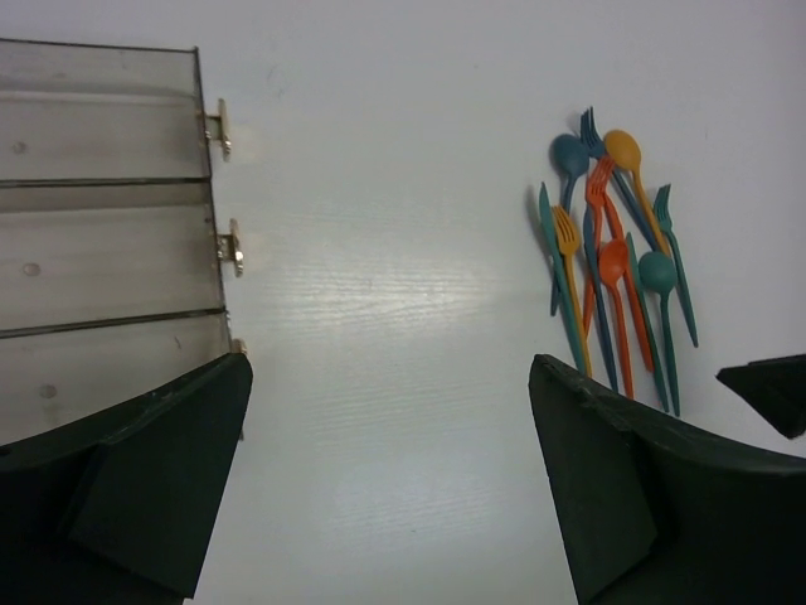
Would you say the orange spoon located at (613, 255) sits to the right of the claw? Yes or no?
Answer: Yes
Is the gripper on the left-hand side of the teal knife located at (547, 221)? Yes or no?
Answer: Yes
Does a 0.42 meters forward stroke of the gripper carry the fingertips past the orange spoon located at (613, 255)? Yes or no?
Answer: Yes
